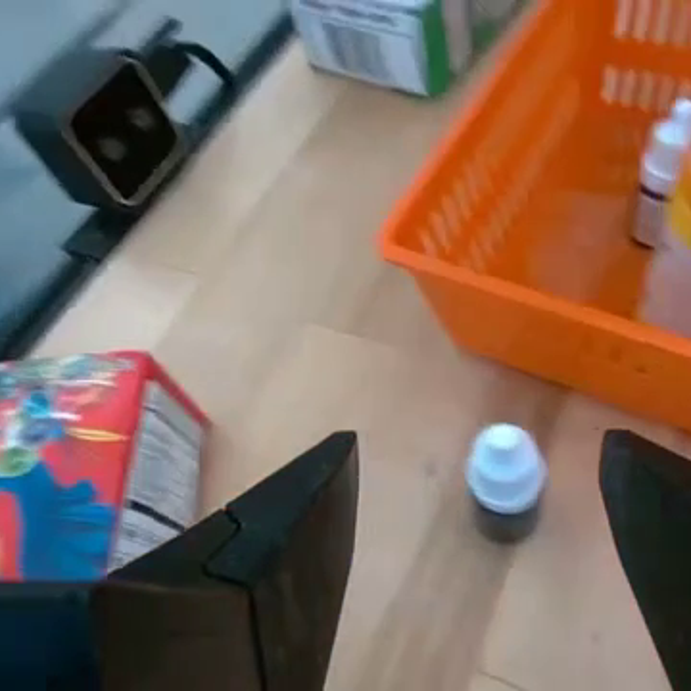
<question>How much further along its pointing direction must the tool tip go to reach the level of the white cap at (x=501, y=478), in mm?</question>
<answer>22</answer>
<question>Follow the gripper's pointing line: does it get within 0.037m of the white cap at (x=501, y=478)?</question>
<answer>yes</answer>
